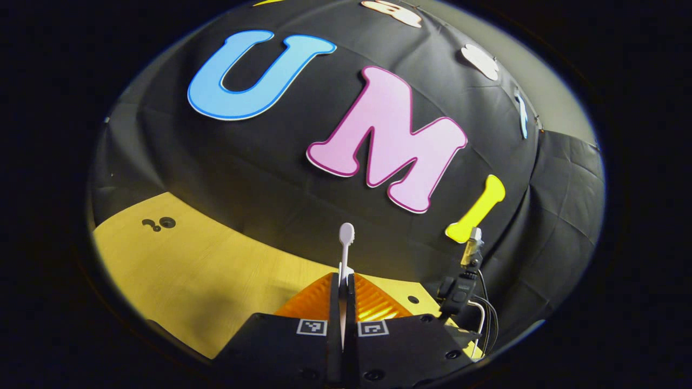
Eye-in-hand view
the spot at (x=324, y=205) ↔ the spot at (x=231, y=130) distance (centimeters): 30.0
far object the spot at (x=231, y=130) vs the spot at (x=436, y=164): spot at (x=436, y=164)
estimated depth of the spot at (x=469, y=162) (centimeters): 41.7
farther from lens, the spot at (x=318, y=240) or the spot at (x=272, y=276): spot at (x=318, y=240)
